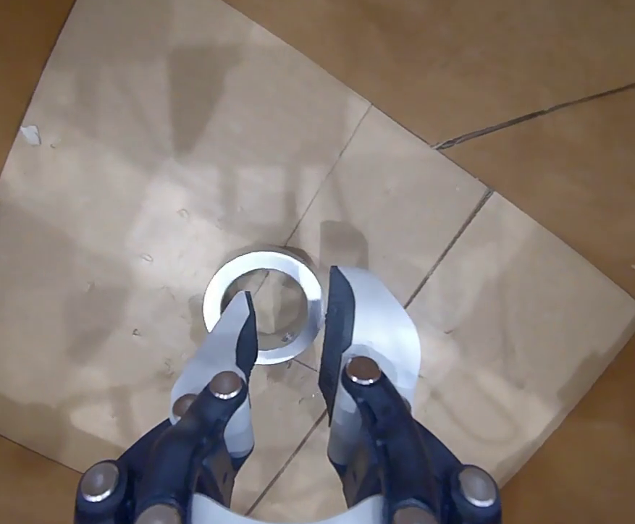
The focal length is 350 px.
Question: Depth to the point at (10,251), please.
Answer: Maybe 14.3cm.

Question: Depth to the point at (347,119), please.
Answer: Maybe 14.4cm.

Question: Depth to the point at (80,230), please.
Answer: Maybe 14.4cm.

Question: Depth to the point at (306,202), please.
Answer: Maybe 15.0cm.

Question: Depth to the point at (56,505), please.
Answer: Maybe 15.0cm.

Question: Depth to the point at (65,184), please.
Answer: Maybe 14.0cm.

